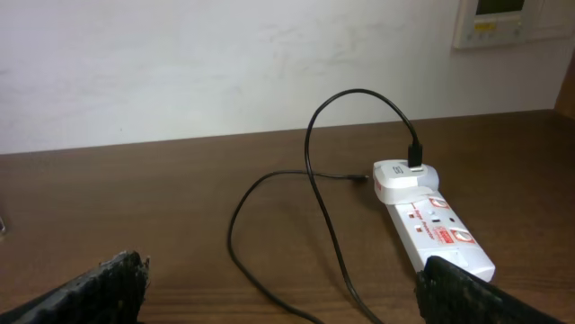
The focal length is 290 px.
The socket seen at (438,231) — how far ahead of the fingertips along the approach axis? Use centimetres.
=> Looks like 17.1 centimetres.
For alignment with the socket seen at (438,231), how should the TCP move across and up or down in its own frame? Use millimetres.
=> Move 158 millimetres to the right and 119 millimetres down.
